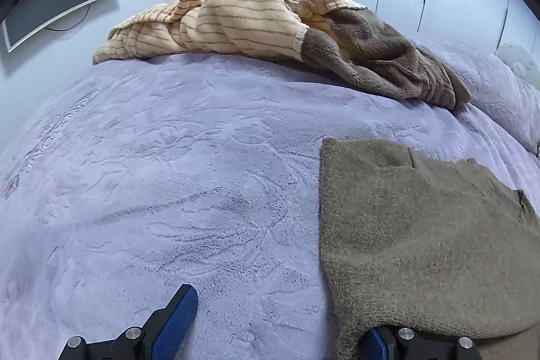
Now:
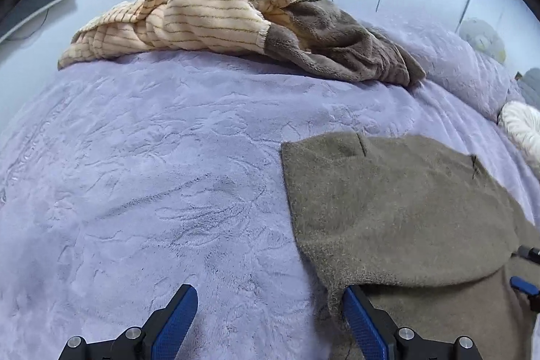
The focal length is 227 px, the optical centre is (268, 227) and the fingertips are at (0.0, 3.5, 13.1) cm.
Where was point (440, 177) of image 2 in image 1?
[491, 208]
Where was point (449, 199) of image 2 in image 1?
[499, 233]
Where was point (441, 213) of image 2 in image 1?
[490, 249]
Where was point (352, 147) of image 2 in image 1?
[401, 160]
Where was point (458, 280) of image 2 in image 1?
[497, 332]
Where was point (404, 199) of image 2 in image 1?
[453, 227]
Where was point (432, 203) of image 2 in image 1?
[482, 236]
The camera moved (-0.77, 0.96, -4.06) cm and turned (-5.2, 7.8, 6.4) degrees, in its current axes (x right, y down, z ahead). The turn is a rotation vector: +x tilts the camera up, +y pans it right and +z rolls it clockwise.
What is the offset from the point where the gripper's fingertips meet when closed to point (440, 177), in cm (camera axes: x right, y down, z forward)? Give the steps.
Same point in image 1: (491, 208)
Lens distortion: too large to triangulate
Depth ~ 20.3 cm
Right of the camera ~ 20.0 cm
Down from the camera ~ -5.8 cm
Offset = (right, down, depth) - fingertips = (20.0, -5.8, 20.3) - (0.0, 3.5, 13.1) = (20.0, -9.3, 7.2) cm
Between the fingers? no
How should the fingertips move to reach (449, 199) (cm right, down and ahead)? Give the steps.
Same point in image 1: (499, 233)
Lens distortion: too large to triangulate
Depth ~ 18.9 cm
Right of the camera ~ 20.0 cm
Down from the camera ~ -3.1 cm
Offset = (right, down, depth) - fingertips = (20.0, -3.1, 18.9) - (0.0, 3.5, 13.1) = (20.0, -6.6, 5.8) cm
Between the fingers? no
